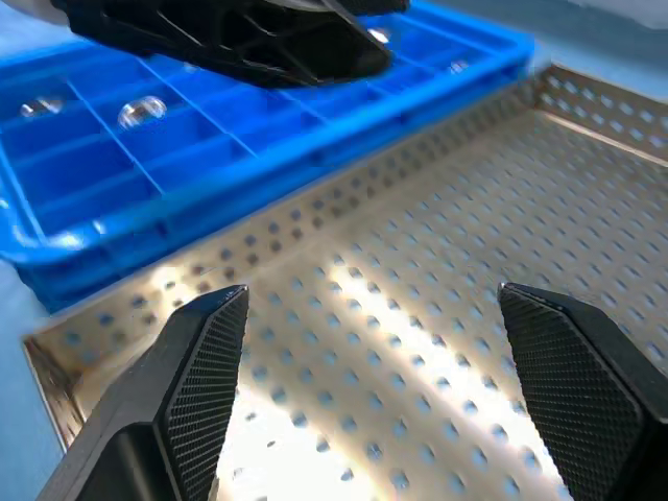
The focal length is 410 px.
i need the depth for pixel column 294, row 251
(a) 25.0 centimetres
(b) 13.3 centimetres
a
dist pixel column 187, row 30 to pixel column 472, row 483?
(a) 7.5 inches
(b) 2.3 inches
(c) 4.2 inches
a
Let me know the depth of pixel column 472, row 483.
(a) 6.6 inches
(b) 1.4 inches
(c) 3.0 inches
a
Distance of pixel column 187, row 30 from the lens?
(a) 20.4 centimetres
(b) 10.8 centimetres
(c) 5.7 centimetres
b
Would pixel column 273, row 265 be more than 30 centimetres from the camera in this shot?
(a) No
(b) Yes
a
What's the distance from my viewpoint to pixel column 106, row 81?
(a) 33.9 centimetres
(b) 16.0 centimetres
a
